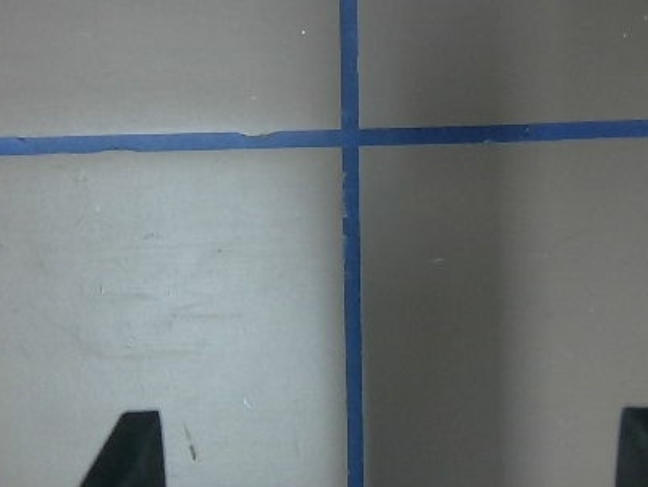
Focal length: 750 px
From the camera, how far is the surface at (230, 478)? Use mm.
About 465 mm
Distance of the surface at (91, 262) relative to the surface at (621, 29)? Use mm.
About 332 mm
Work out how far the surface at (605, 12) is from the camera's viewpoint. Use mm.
About 418 mm
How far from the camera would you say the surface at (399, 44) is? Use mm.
About 422 mm
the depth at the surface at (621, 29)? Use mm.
About 420 mm
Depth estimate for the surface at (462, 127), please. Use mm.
About 429 mm
